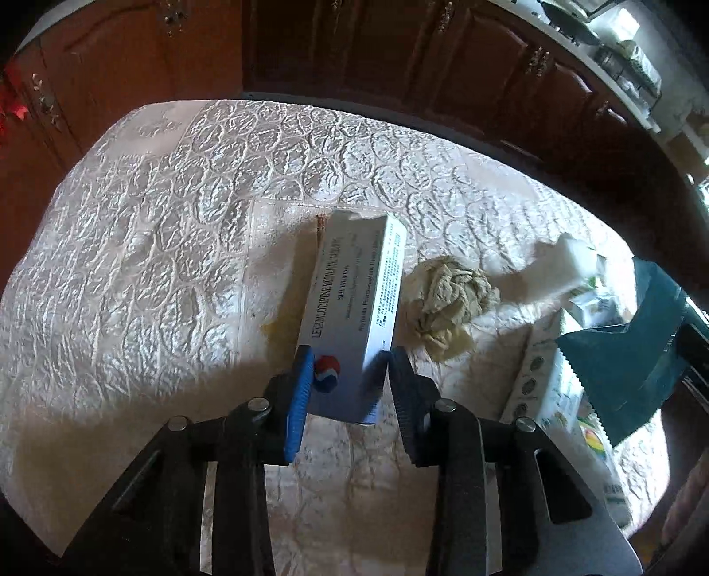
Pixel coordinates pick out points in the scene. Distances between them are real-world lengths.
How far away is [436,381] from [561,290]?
0.12 metres

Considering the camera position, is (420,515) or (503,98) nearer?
(420,515)

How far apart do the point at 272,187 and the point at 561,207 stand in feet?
1.08

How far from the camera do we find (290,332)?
0.15 m

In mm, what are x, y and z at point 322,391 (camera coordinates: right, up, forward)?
(-12, -44, 113)

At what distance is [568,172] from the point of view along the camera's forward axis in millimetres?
1089

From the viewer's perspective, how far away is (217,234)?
0.536 feet

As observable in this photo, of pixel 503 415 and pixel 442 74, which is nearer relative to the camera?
pixel 503 415

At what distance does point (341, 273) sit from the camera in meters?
0.14

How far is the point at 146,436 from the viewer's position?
0.11 m

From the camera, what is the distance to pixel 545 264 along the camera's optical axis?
0.17 meters

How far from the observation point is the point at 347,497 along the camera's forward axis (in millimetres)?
117

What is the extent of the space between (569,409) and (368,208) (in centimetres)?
19.5

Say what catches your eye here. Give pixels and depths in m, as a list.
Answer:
- white embossed cloth [133, 266]: 0.143 m
- crumpled beige tissue [448, 301]: 0.138 m
- white medicine box [355, 306]: 0.125 m

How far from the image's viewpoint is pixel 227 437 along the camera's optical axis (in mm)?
61

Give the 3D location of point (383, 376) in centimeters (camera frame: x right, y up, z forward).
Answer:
(1.5, -3.9, 11.9)

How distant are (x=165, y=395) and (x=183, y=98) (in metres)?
0.91

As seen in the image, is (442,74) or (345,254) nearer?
(345,254)
